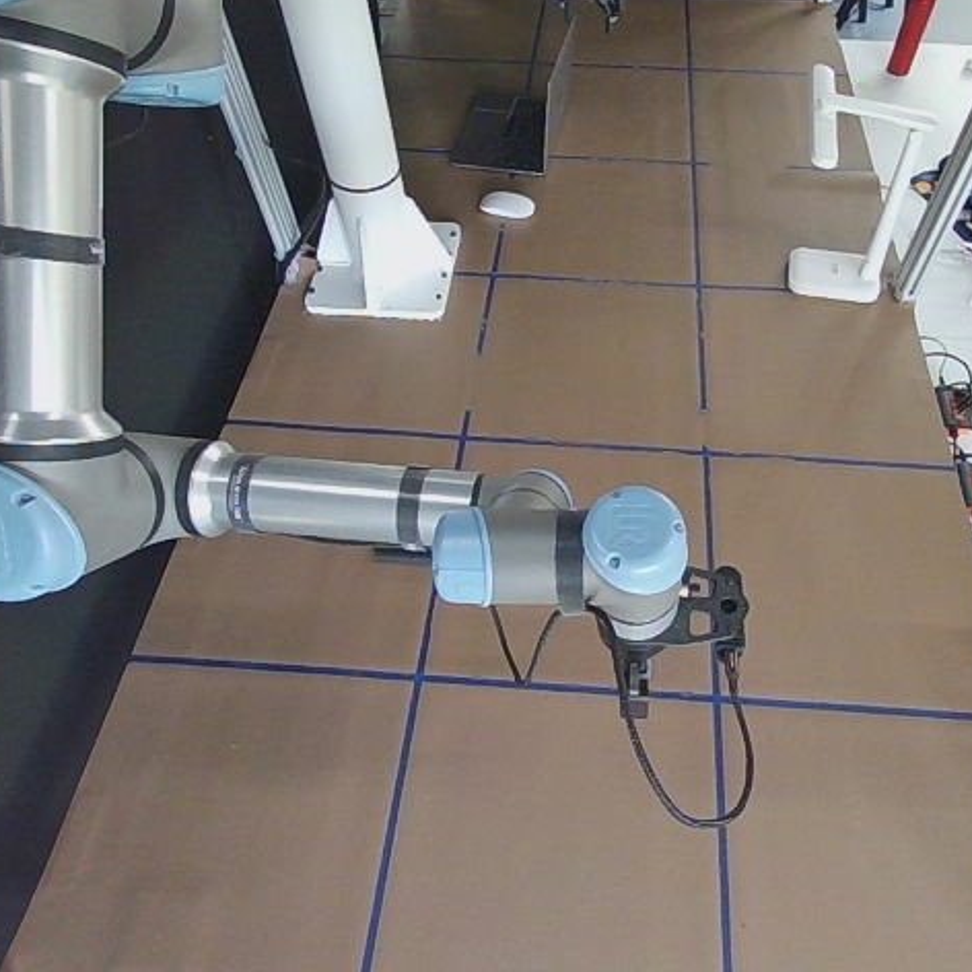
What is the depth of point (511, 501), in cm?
63.1
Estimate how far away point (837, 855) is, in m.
0.901
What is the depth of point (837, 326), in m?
1.404
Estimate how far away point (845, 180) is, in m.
1.649
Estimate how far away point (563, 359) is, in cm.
135.6
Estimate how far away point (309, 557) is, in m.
1.125
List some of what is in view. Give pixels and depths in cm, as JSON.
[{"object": "white computer mouse", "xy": [505, 204], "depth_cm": 157.4}, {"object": "grey laptop", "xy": [507, 134], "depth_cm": 173.8}, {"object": "white pedestal column", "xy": [379, 254], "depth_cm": 138.1}, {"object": "red bottle", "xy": [915, 15], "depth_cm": 201.3}, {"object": "white desk lamp", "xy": [818, 272], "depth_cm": 145.2}]
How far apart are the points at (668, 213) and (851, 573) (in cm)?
85.8
